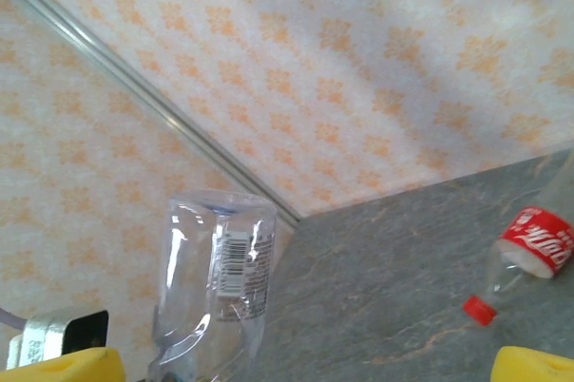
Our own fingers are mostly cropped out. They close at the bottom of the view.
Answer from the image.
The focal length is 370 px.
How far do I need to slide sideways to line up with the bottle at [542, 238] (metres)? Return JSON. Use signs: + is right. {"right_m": 0.228}
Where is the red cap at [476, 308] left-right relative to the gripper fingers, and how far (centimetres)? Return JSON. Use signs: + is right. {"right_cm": 17.2}
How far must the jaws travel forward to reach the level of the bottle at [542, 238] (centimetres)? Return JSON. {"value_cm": 24.7}
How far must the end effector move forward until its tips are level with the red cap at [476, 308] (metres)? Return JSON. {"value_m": 0.231}
